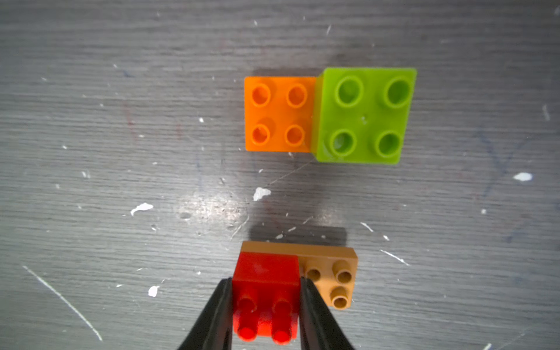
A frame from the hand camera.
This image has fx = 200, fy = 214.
(1) Would the lime square brick @ (365, 115) appear on the right or left if this photo were shown unmirrored?
a. right
b. left
Solution: a
(2) A guess about which side of the reddish square brick @ (264, 267) the lime square brick @ (365, 115) is on turned out incorrect. Which side was guessed, right or left?
a. right
b. left
Solution: b
(3) In a NumPy image array indexed as img[row, col] with row 0 at the top, is the row index of the lime square brick @ (365, 115) smaller than that of the reddish square brick @ (264, 267)?
a. yes
b. no
Solution: a
(4) Rebuilding this photo as paper cutout layers, should the orange-brown oblong brick @ (333, 273) be placed behind the lime square brick @ (365, 115)?
a. no
b. yes
Solution: b
